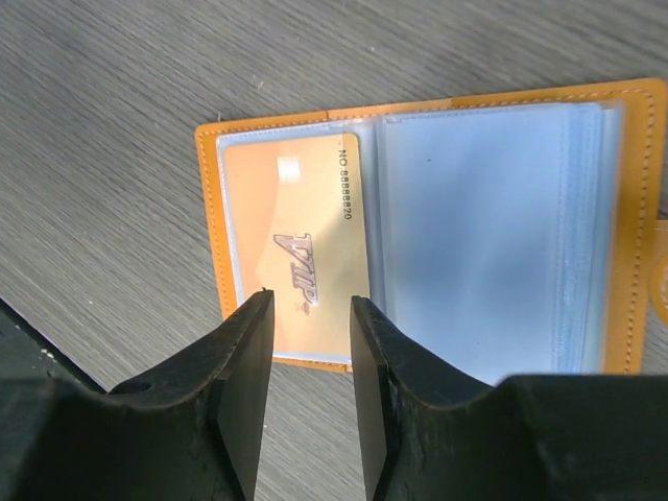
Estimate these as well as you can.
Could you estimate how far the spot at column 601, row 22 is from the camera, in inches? 5.2 in.
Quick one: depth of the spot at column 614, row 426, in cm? 3.3 cm.
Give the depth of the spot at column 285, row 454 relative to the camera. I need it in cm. 21.7 cm.
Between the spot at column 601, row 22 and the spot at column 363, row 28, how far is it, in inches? 2.8 in.
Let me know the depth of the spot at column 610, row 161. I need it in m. 0.132 m.
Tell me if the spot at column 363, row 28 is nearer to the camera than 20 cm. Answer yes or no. Yes.
